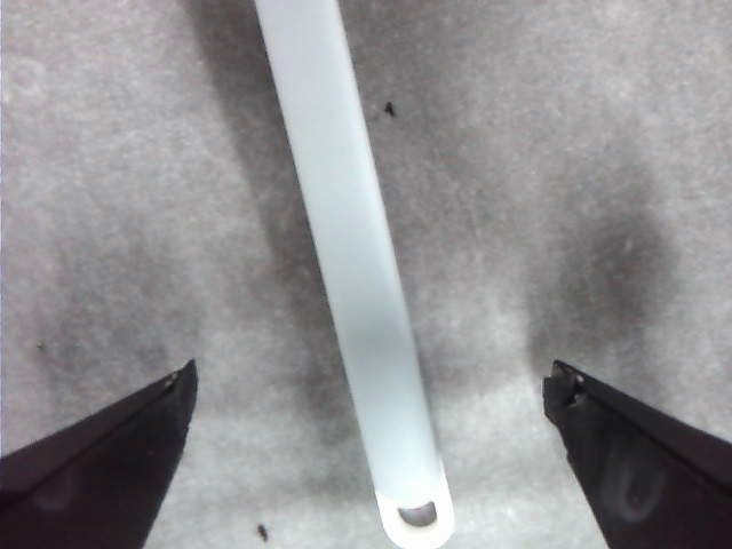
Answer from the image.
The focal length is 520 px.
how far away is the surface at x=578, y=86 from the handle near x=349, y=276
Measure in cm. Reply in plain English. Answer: The estimated distance from the surface at x=578, y=86 to the handle near x=349, y=276 is 8 cm.
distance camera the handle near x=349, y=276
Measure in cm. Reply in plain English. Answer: Seen from the camera, the handle near x=349, y=276 lies at a depth of 13 cm.
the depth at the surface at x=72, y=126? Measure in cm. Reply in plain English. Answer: The surface at x=72, y=126 appears at a camera distance of 15 cm.
